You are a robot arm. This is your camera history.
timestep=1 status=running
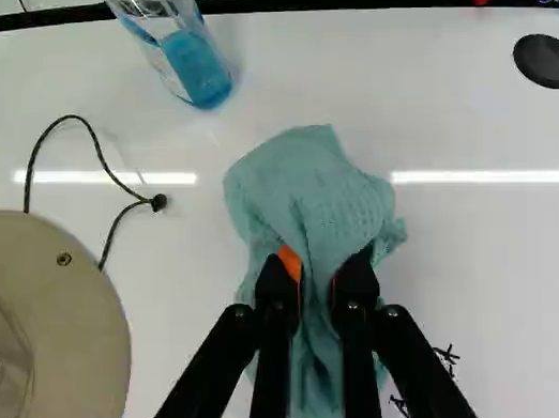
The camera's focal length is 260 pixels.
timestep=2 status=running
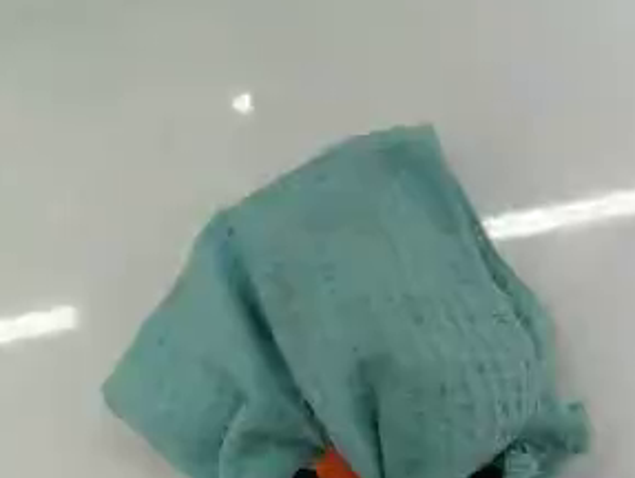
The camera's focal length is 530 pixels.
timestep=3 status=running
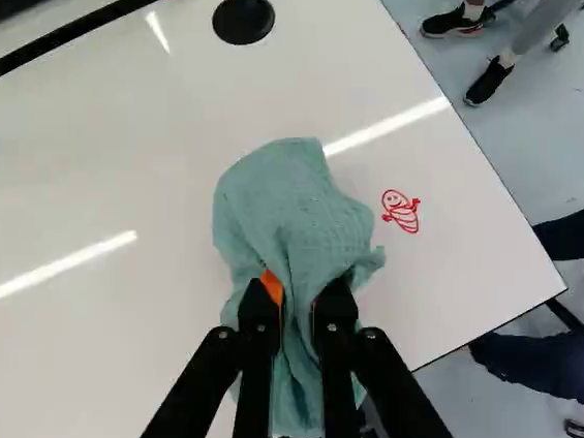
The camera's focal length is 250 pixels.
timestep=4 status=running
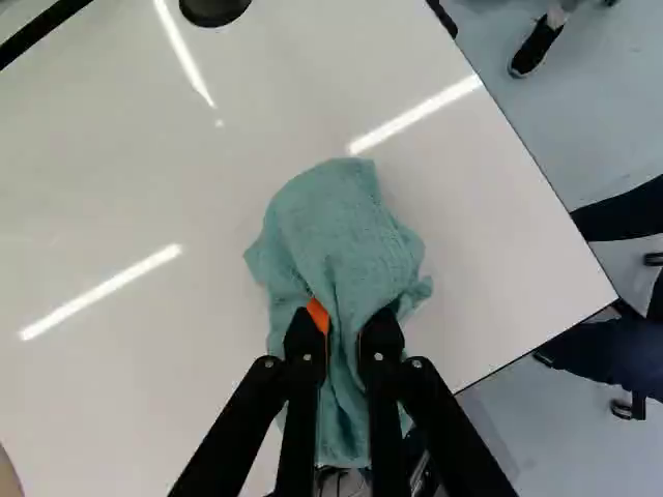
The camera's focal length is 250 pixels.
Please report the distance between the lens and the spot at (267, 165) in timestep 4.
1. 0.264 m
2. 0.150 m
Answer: 1. 0.264 m
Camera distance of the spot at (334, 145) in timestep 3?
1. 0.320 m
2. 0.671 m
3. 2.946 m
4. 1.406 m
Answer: 1. 0.320 m
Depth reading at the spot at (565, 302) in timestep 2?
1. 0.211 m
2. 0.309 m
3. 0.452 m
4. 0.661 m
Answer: 1. 0.211 m
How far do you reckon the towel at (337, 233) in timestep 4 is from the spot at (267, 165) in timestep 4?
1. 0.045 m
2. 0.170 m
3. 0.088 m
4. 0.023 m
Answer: 2. 0.170 m
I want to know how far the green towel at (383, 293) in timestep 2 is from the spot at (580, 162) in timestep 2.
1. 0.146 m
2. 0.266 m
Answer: 1. 0.146 m
